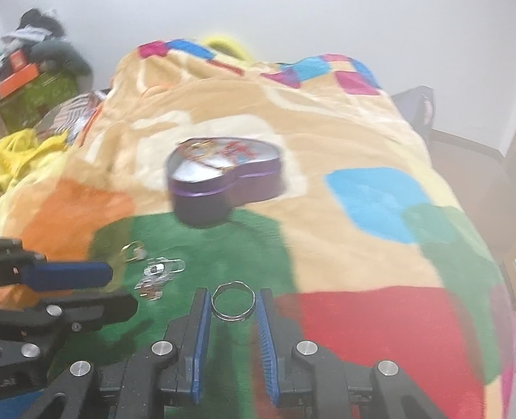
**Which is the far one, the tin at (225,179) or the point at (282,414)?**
the tin at (225,179)

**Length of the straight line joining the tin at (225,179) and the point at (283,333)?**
12.7 cm

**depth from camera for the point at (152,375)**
6.0 cm

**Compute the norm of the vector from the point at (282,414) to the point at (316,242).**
10.6 cm

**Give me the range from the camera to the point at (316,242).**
17.1 cm

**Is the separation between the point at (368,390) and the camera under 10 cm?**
yes

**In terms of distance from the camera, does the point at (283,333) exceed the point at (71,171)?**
no

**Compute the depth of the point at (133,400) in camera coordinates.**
4.8 cm

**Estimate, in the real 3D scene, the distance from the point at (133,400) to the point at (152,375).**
1.1 cm

